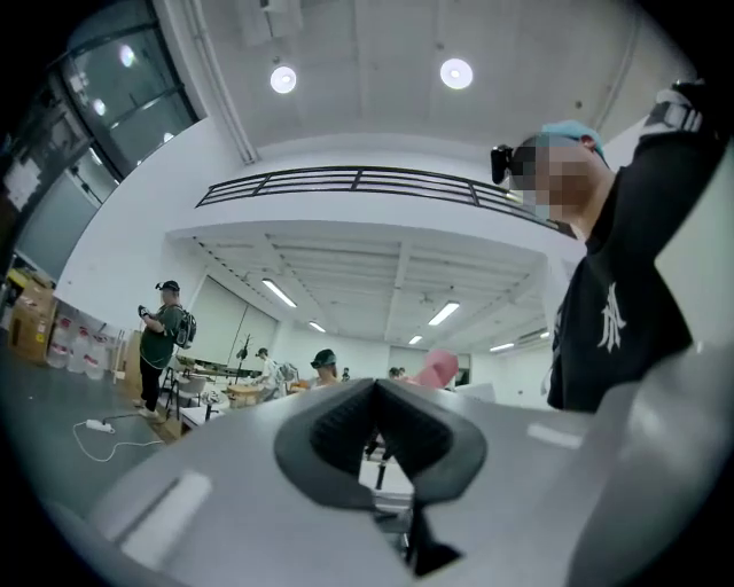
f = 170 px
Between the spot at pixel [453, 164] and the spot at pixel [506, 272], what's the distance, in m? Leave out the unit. 2.23
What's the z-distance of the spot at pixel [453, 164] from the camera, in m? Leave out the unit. 2.62
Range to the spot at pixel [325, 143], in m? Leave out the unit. 2.80
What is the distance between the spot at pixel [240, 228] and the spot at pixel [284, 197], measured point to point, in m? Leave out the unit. 0.64
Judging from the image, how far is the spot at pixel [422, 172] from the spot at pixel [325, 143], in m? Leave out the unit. 2.24
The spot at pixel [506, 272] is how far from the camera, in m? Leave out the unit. 2.05
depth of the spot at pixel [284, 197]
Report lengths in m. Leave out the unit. 1.72
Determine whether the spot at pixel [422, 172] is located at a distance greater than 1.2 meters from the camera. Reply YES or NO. YES.
